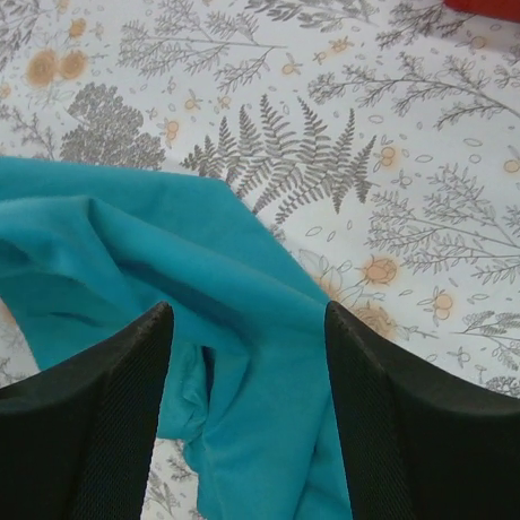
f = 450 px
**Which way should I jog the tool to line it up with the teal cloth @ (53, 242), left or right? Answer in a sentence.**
To line up with the teal cloth @ (53, 242), the gripper must shift left.

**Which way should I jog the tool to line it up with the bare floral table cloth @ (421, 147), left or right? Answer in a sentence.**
To line up with the bare floral table cloth @ (421, 147), the gripper must shift right.

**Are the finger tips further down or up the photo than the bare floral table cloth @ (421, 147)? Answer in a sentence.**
The finger tips are further down in the photo.

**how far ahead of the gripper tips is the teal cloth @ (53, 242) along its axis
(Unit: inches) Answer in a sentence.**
The teal cloth @ (53, 242) lies ahead of the gripper tips, along the gripper axis, by 2.4 in.

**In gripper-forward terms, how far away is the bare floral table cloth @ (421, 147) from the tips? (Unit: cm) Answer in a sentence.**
The gripper's remaining advance to be level with the bare floral table cloth @ (421, 147) is 17.0 cm.

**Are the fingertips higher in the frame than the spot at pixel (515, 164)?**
No.

